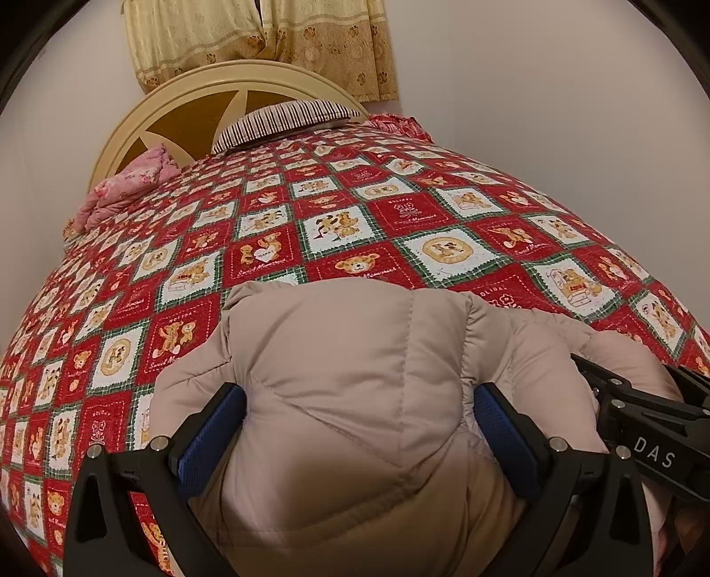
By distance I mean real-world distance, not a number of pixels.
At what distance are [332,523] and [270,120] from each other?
1.245 metres

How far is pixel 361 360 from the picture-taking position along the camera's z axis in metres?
0.089

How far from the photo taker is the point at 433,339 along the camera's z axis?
0.312 ft

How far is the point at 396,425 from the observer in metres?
0.081

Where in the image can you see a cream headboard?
[186,92]

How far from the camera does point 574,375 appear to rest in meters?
0.092

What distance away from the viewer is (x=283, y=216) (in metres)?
0.368

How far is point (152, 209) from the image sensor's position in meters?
0.587

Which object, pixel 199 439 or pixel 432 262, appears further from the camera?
pixel 432 262

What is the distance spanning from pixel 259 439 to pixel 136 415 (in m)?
0.169

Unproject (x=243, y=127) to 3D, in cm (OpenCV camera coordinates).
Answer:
(-47.7, -75.0, 89.8)

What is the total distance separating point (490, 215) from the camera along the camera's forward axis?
305 millimetres

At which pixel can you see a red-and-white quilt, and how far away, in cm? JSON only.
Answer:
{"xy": [337, 213], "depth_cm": 33.1}

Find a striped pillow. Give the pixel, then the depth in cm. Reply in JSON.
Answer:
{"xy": [284, 119], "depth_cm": 92.1}

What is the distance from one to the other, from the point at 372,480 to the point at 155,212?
0.788 m

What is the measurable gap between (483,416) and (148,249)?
20.40 inches

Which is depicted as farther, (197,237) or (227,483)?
(197,237)

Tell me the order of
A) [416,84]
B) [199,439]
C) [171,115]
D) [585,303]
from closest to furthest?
[199,439] < [585,303] < [171,115] < [416,84]

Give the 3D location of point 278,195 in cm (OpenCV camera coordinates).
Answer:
(-13.6, -19.0, 43.3)

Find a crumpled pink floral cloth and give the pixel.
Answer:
(129, 187)

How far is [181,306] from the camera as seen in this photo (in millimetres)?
246
